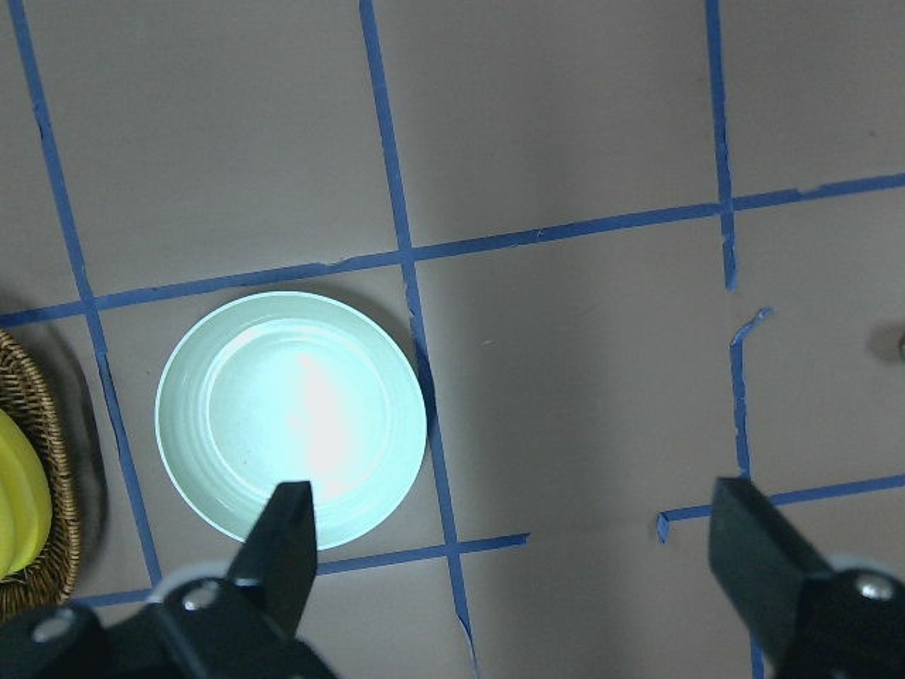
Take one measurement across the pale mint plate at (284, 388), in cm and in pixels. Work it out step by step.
Physical span: about 19.5 cm
Opposite edges: (155, 403), (424, 432)
Span in pixels = sqrt((424 - 155)^2 + (432 - 403)^2) = 271 px
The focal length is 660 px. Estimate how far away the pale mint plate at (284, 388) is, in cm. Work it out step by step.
Distance from the camera = focal length * physical span / span in pixels = 660 * 19.5 / 271 = 47.5 cm
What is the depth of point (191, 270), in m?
0.484
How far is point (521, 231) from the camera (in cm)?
48.5
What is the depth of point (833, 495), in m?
0.530
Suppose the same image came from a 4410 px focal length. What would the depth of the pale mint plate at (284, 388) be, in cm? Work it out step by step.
Distance from the camera = focal length * physical span / span in pixels = 4410 * 19.5 / 271 = 317.3 cm
